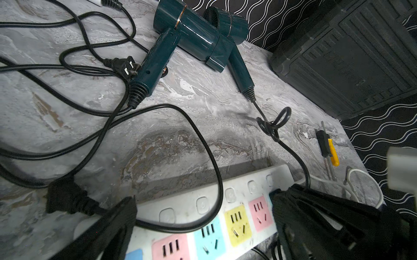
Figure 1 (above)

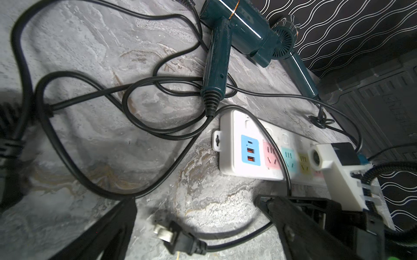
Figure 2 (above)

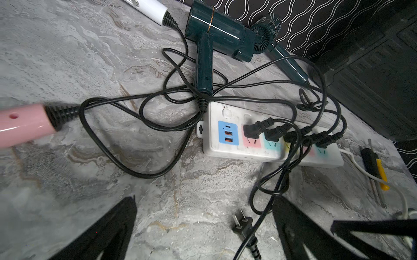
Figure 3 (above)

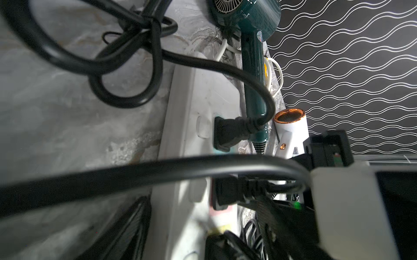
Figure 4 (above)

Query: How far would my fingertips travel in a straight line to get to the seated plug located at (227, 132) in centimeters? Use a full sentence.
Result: The seated plug located at (227, 132) is located 5.2 centimeters from the end effector's fingertips.
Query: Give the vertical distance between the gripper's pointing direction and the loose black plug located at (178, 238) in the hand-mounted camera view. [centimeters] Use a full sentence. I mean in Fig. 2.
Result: In end-effector coordinates, the vertical delta from the gripper's pointing axis to the loose black plug located at (178, 238) is 4.4 centimeters down.
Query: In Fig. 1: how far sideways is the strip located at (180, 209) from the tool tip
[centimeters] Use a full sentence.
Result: I need to move sideways to line up with the strip located at (180, 209), and the move is 2.6 centimeters left.
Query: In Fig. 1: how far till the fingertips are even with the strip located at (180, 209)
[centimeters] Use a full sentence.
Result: The forward distance from the fingertips along the tool axis to the strip located at (180, 209) is 3.7 centimeters.
